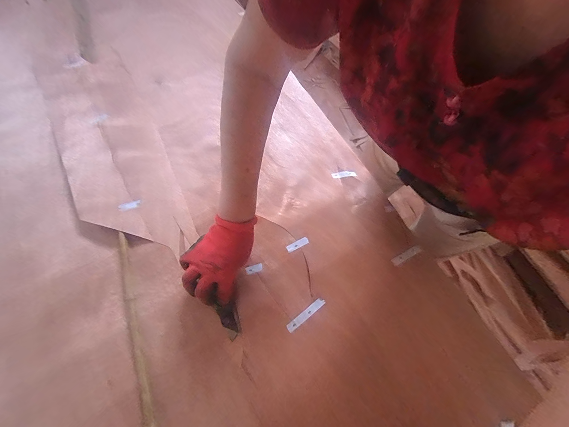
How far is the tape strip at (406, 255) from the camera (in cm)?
47.3
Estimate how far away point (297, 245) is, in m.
0.469
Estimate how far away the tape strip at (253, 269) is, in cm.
45.8
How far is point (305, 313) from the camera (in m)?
0.425
